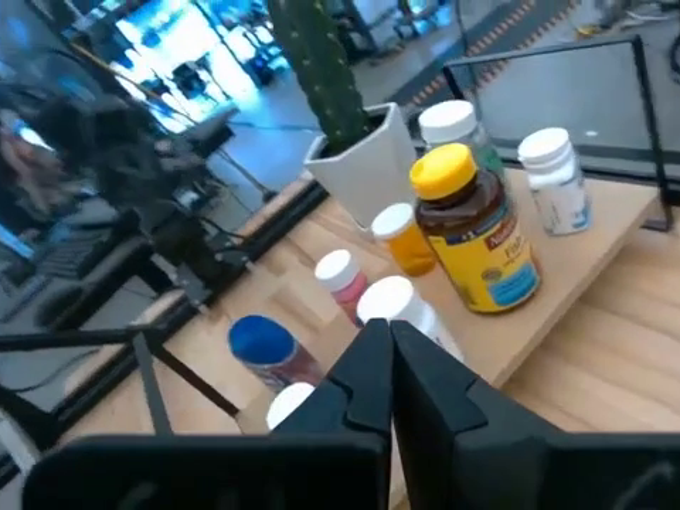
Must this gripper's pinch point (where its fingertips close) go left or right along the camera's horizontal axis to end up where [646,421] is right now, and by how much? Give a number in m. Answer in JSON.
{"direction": "right", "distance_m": 0.197}

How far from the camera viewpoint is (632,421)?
31.0cm

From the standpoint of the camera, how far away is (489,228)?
0.33 meters

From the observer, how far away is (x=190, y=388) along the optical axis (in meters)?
0.64

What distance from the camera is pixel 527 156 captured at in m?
0.38

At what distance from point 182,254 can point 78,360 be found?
343mm

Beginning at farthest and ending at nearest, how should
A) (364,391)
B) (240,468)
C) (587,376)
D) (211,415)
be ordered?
(211,415) → (587,376) → (364,391) → (240,468)

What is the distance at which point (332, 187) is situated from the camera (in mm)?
609

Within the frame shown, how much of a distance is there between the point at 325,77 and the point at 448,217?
0.981 ft

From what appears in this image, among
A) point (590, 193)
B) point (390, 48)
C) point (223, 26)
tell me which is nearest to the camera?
point (590, 193)

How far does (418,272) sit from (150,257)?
87.1 cm

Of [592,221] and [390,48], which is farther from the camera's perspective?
[390,48]

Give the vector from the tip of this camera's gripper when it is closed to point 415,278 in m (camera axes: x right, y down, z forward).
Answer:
(0.067, 0.005, 0.371)

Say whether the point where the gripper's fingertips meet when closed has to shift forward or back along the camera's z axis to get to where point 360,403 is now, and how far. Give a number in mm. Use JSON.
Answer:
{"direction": "back", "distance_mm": 43}

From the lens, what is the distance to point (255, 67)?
3774 millimetres

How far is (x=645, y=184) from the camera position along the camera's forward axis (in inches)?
17.54

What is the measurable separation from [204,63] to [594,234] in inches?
150.36

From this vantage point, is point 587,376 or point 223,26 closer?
point 587,376

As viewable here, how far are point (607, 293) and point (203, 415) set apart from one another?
1.553 ft

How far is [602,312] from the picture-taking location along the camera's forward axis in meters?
0.38

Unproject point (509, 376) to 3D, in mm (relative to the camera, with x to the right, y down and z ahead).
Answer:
(131, 94, 351)

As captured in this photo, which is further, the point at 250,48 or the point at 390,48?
the point at 390,48

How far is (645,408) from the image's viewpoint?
311 millimetres

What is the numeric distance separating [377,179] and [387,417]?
545 mm

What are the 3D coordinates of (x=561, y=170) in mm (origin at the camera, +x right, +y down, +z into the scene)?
(185, -70, 379)

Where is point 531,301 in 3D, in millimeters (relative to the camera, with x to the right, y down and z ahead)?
(159, 38, 377)

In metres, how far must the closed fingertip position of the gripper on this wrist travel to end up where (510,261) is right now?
0.27
